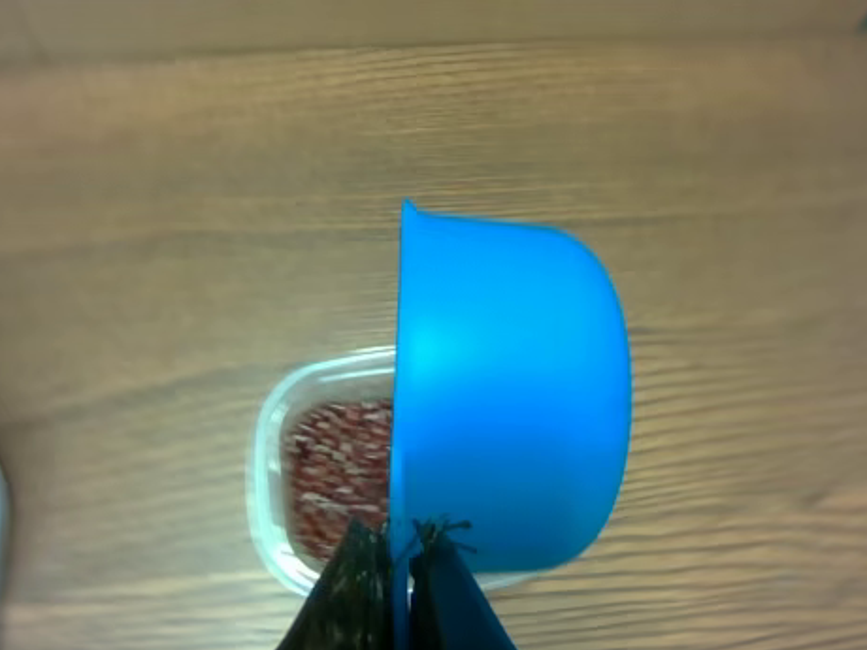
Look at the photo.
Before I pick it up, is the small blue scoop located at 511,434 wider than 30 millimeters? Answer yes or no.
Yes
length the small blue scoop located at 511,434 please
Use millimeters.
68 millimeters
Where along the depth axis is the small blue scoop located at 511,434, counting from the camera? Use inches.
4.2 inches
